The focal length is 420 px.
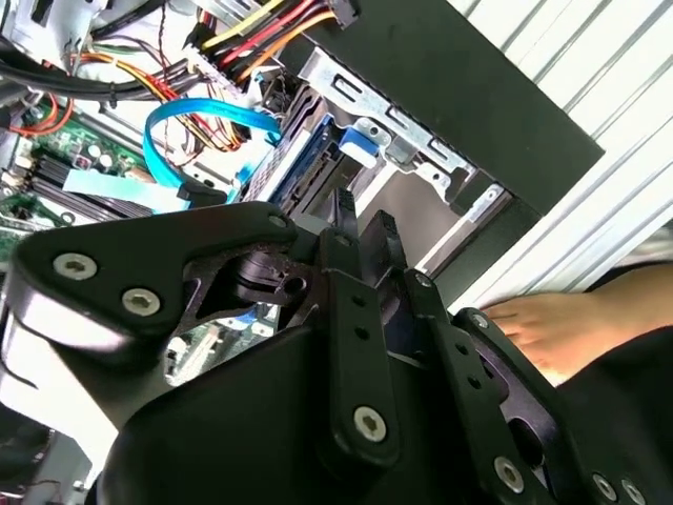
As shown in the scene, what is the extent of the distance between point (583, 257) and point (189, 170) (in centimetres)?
38.6

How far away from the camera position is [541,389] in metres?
0.102

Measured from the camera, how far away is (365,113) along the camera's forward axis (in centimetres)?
15.9

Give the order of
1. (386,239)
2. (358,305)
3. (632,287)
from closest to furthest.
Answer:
(358,305), (386,239), (632,287)

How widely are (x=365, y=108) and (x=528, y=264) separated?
32.8cm

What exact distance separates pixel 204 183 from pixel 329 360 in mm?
294

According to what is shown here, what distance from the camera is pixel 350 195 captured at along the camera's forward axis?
0.508 ft

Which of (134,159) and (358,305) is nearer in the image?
(358,305)

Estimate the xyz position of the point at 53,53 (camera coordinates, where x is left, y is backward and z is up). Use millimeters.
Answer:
(160, -234, 112)

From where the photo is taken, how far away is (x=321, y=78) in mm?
151

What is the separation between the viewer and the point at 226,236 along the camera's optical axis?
0.094 metres

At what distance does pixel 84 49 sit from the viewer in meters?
0.244

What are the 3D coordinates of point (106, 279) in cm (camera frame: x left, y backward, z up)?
(3.8, -6.8, -0.5)

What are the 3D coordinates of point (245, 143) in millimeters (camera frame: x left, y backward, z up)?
(68, -316, 81)

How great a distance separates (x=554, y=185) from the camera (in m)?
0.176

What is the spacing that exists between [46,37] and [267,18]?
6.93 inches

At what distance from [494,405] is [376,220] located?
0.287ft

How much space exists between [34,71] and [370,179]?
0.185m

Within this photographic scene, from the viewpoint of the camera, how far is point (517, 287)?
436 mm

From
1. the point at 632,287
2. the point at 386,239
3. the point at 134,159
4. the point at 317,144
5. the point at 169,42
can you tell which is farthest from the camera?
the point at 632,287

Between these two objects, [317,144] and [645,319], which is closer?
[317,144]

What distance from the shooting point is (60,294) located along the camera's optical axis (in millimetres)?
62

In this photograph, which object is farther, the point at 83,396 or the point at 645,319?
the point at 645,319
